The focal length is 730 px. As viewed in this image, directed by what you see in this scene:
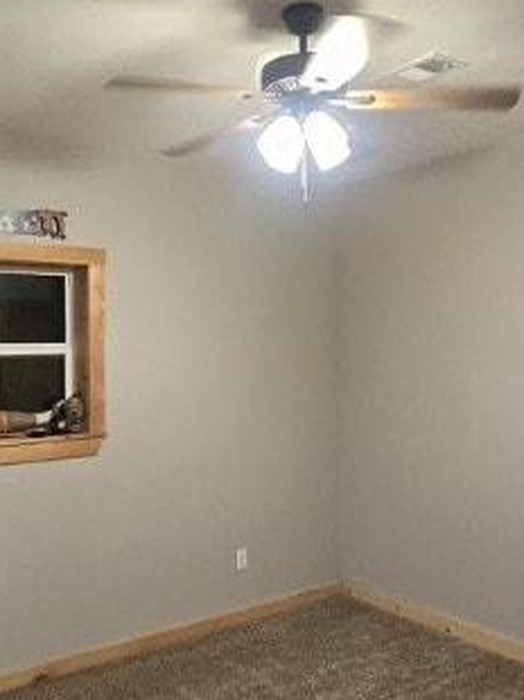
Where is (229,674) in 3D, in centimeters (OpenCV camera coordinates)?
(-17, 160, 361)

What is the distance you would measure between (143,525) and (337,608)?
142 centimetres

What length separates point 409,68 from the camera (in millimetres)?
2725

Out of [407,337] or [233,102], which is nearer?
[233,102]

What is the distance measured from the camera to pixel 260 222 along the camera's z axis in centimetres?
442

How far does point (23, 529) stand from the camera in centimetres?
351

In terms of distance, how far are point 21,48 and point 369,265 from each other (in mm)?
2657

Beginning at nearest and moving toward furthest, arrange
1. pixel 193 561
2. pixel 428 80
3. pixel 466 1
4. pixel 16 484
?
pixel 466 1, pixel 428 80, pixel 16 484, pixel 193 561

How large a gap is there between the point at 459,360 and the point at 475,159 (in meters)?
1.09

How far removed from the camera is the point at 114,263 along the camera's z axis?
3823 mm

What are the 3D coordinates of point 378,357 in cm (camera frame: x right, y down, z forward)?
(70, 4, 456)

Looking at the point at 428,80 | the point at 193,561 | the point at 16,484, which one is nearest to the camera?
the point at 428,80

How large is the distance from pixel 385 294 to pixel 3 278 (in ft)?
7.38

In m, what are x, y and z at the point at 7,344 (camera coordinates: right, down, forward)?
(-1.29, -0.03, 3.58)

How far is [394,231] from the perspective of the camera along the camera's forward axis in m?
4.43

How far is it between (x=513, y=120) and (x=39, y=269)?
2432mm

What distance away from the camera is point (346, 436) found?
4.80m

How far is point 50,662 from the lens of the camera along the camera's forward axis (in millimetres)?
3572

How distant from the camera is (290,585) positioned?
457 cm

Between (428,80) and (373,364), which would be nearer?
(428,80)

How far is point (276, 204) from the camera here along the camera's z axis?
450cm

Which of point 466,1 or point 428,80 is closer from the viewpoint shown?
point 466,1

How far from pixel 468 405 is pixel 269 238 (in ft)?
4.98
